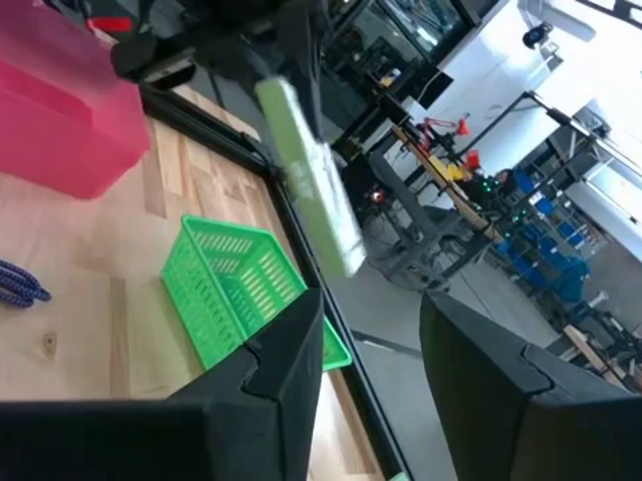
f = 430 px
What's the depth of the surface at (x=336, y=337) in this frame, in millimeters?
386 millimeters.
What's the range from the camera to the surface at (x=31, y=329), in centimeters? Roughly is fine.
26 centimeters.
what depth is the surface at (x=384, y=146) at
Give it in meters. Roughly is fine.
3.83 meters.
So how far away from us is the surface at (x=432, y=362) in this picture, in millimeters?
93 millimeters.
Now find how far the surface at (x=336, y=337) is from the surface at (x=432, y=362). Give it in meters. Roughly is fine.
0.30 meters.
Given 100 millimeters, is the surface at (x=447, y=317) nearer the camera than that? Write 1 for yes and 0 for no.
1
